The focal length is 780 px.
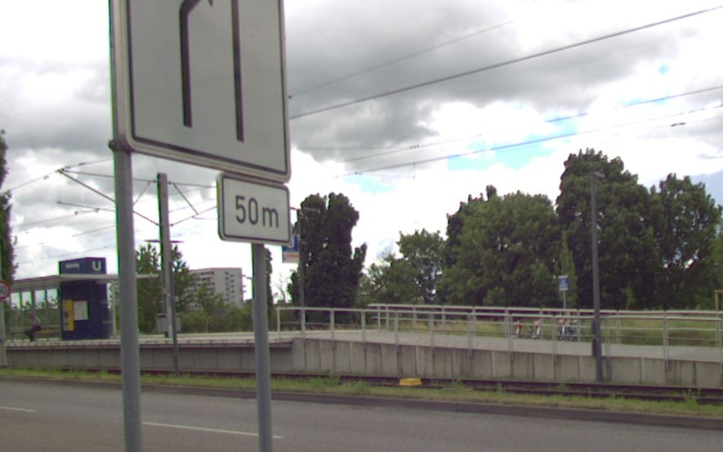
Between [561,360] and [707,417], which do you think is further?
[561,360]

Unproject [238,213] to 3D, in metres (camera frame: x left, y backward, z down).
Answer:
(0.62, -4.09, -0.06)

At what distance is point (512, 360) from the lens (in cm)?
1901

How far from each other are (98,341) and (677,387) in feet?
85.9

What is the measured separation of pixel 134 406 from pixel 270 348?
942 centimetres

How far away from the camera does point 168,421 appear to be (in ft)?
39.6

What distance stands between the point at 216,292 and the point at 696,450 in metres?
46.2

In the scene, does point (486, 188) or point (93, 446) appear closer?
point (93, 446)

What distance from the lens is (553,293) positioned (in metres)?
42.2

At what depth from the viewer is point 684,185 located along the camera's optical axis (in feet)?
155

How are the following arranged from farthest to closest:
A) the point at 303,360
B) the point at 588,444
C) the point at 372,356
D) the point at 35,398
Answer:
the point at 303,360, the point at 372,356, the point at 35,398, the point at 588,444

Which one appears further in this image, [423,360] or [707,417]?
[423,360]

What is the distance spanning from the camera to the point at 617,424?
1005 cm

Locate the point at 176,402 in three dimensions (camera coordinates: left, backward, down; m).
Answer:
(3.60, -15.13, 3.35)

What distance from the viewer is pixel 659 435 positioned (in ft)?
30.1

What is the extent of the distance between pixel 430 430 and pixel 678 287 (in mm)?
40528

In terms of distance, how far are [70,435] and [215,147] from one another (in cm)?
827

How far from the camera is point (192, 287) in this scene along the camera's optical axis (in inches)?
2168

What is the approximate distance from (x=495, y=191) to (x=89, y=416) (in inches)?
1632

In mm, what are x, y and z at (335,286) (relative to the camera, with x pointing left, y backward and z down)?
(1964, -60822, 4549)

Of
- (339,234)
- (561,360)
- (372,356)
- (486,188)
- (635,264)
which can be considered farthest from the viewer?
(339,234)

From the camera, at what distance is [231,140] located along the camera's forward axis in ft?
13.3

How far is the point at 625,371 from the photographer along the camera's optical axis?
1716 cm
